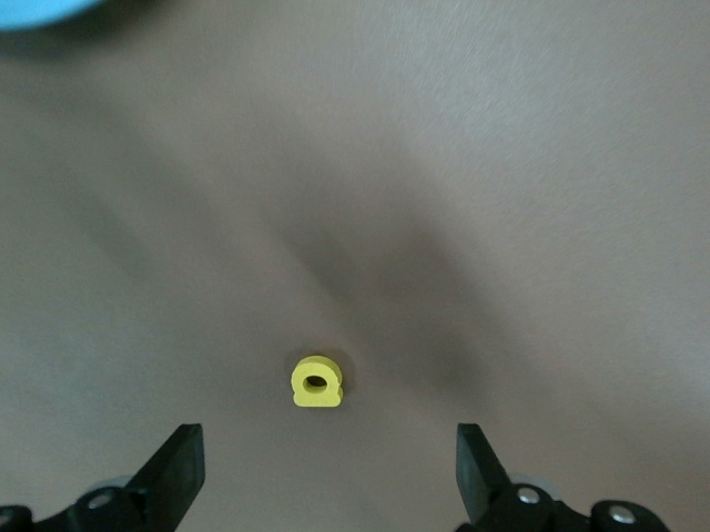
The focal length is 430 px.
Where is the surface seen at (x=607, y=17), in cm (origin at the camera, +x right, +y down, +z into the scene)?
(9.3, -9.5, 16.0)

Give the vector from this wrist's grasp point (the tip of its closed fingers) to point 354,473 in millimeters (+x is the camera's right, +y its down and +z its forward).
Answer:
(8, 49, 70)

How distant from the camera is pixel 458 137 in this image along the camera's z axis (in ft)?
0.584

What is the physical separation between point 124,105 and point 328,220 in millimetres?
102

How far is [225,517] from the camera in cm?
25.4

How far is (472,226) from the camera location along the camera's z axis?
188 millimetres

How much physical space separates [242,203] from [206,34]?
70 mm

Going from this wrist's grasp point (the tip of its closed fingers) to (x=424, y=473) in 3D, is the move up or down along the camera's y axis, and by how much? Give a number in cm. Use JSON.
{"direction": "down", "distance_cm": 4.7}

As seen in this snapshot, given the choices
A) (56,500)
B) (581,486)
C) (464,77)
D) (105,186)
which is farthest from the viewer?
(56,500)

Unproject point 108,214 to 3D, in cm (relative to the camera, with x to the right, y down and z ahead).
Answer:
(-12.0, -2.7, 20.4)

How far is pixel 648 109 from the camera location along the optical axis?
167 millimetres

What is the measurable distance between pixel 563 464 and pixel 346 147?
191mm

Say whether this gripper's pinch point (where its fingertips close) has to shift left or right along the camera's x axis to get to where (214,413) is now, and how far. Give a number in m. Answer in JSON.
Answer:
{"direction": "left", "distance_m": 0.068}

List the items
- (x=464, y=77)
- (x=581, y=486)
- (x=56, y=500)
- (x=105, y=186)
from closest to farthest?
(x=464, y=77) → (x=105, y=186) → (x=581, y=486) → (x=56, y=500)

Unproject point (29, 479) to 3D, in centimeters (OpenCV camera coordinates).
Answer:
(-20.1, 12.7, 26.1)

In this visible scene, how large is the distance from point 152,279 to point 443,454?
0.569 feet

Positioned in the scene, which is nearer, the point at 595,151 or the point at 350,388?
the point at 595,151

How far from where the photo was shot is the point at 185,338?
0.722 ft

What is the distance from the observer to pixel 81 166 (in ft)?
0.650

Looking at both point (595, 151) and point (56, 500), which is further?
point (56, 500)

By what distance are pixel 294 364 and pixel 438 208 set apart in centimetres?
10.5

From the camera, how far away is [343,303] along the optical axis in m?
0.205

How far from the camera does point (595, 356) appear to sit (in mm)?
200

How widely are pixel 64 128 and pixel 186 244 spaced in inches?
2.91

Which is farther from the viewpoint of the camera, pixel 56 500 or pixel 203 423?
pixel 56 500

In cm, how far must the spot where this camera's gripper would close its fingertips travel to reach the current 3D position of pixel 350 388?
5.5

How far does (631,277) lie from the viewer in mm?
187
